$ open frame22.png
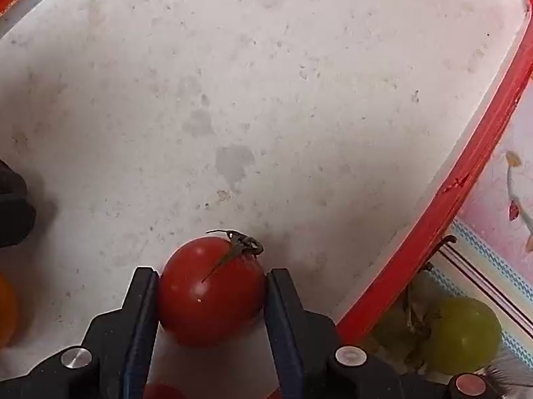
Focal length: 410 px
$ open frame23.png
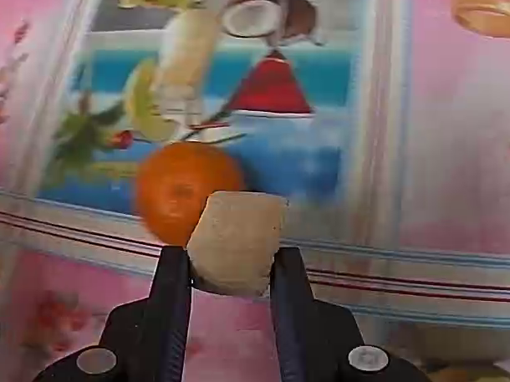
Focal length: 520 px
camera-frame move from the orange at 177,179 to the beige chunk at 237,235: 1.8cm right, 1.0cm down and 3.9cm back
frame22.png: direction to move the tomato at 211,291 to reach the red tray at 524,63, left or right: right
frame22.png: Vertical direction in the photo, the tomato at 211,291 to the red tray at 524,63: up.
